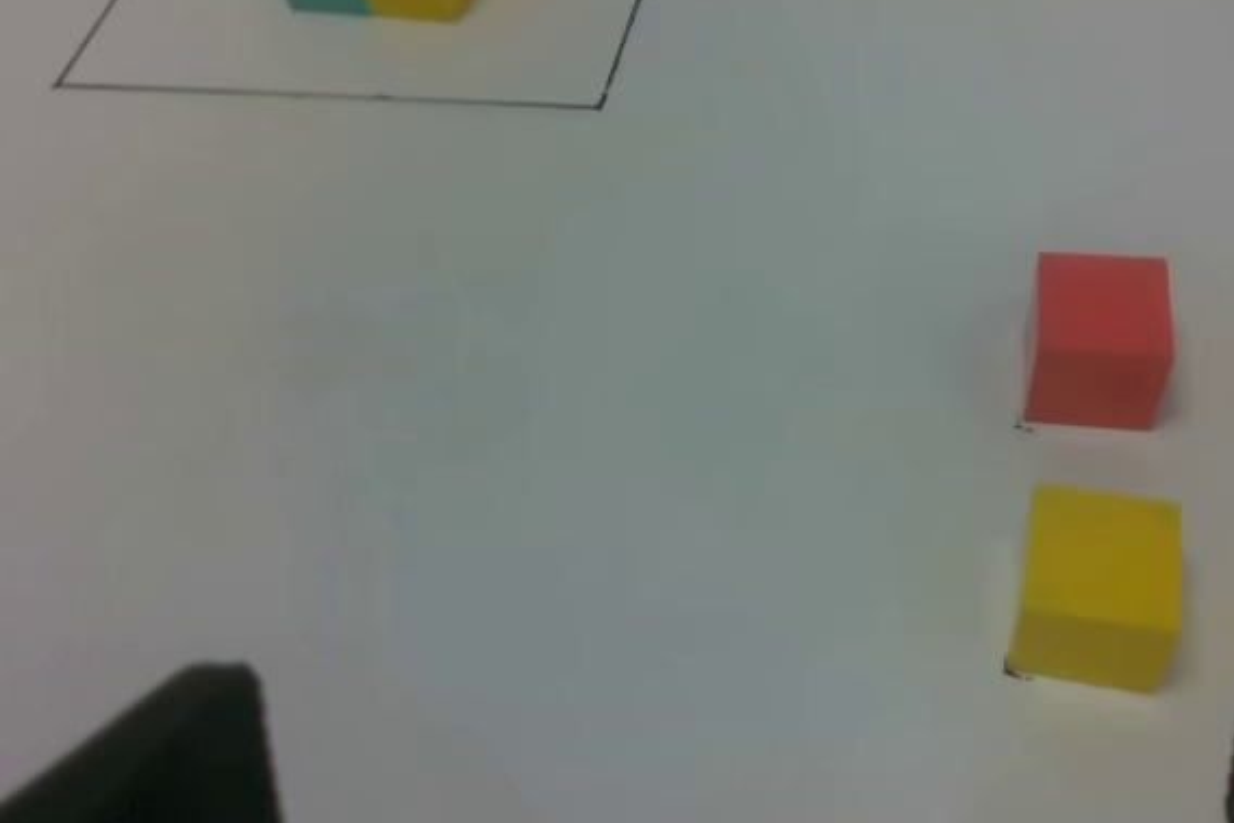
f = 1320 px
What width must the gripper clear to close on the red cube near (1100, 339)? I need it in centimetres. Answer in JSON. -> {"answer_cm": 4}
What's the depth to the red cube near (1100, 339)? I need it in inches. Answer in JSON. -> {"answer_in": 16}
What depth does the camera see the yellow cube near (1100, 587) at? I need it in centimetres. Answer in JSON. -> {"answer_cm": 35}
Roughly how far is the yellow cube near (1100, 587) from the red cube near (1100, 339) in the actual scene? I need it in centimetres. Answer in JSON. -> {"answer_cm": 9}
